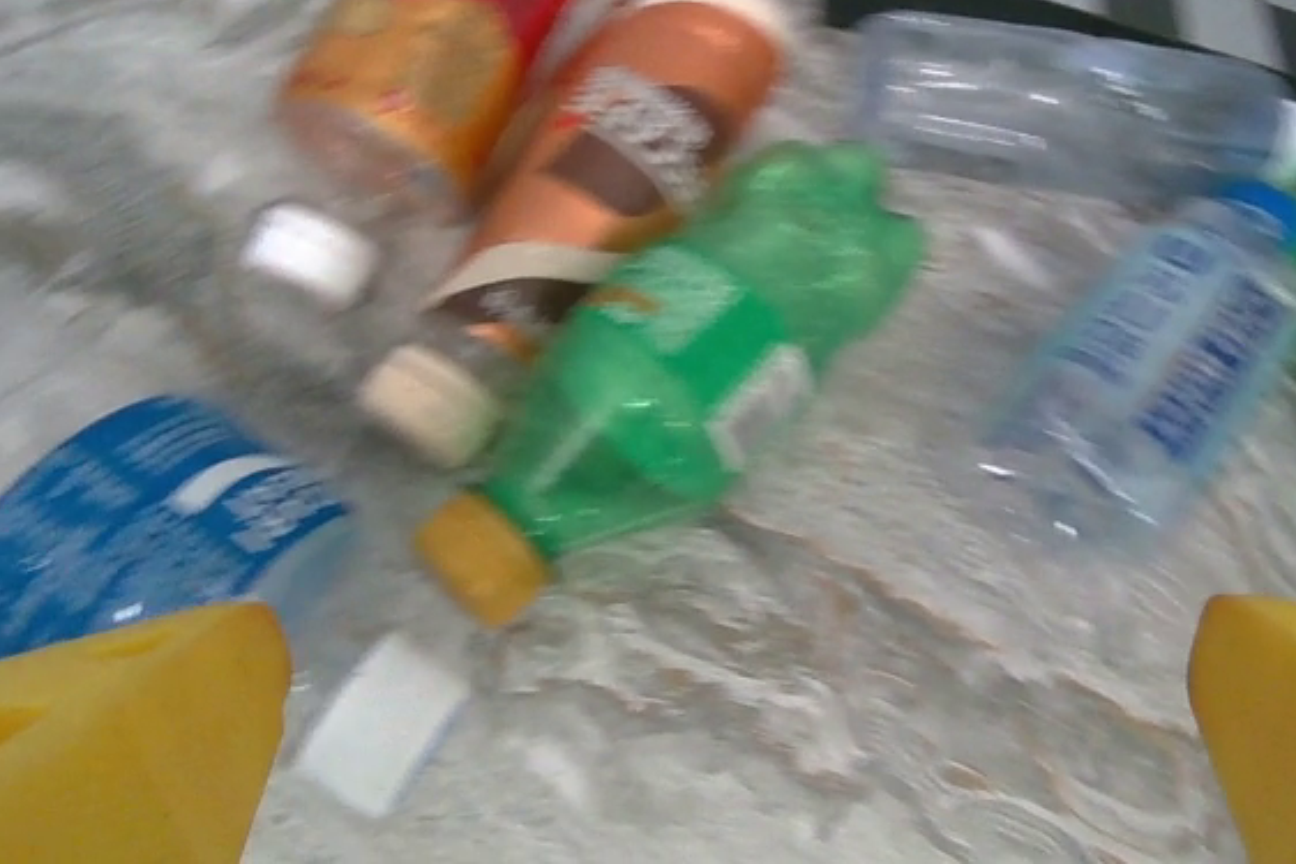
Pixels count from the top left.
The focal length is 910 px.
Q1. Any idea how wide the green plastic bottle seen at (x=688, y=362) is (inches)? Round it. Digits only.
A1. 2

Q2. The yellow cap seen at (x=492, y=570) less wide than 2 inches?
A2. Yes.

Q3. How far would I have to move to get from the green plastic bottle seen at (x=688, y=362) to the white cap seen at (x=379, y=731) in a straight line (inches)? Round it. Digits only.
A3. 4

